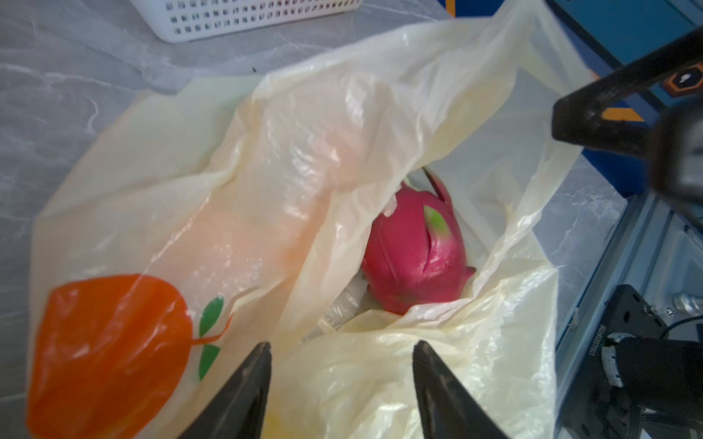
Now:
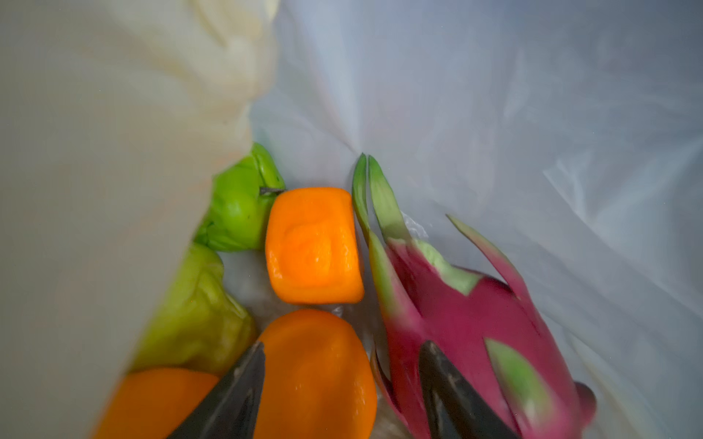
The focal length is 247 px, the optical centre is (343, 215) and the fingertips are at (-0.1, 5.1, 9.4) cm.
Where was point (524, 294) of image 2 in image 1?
[449, 201]
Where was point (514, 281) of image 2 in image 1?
[445, 195]
